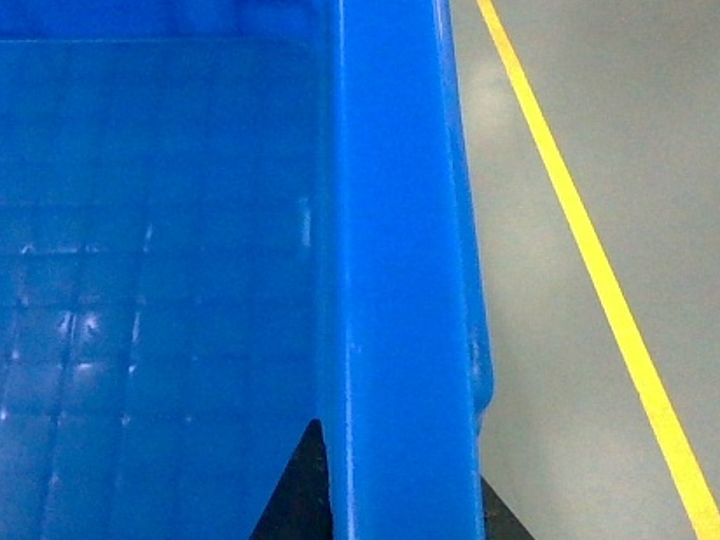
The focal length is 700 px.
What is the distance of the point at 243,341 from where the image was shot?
0.247 m

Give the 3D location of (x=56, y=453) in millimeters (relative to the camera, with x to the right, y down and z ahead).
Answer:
(-101, 61, 227)

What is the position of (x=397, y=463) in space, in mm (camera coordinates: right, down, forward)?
(4, 21, 75)

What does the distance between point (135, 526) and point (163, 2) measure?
0.206 metres

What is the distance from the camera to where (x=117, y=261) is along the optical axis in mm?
260

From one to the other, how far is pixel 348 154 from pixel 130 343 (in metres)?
0.180

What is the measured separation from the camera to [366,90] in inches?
3.73

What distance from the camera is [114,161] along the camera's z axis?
27.8 cm

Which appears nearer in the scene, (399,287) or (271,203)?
(399,287)

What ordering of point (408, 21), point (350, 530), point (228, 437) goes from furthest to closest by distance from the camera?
point (228, 437) > point (408, 21) > point (350, 530)

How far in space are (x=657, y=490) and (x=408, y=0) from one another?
4.262 ft

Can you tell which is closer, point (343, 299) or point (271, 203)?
point (343, 299)

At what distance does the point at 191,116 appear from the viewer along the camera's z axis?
0.288m

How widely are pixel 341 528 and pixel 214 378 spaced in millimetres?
175

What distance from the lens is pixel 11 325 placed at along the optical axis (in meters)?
0.247

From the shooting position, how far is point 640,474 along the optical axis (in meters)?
1.249

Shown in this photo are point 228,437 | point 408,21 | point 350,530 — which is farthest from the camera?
point 228,437

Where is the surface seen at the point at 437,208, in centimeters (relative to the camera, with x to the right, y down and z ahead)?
(0.9, -0.7, 8.7)

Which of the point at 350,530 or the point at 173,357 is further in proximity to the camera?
the point at 173,357

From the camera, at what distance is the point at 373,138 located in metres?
0.091

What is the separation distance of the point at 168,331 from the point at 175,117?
0.094m

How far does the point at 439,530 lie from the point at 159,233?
21.6cm

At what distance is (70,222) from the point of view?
266 millimetres
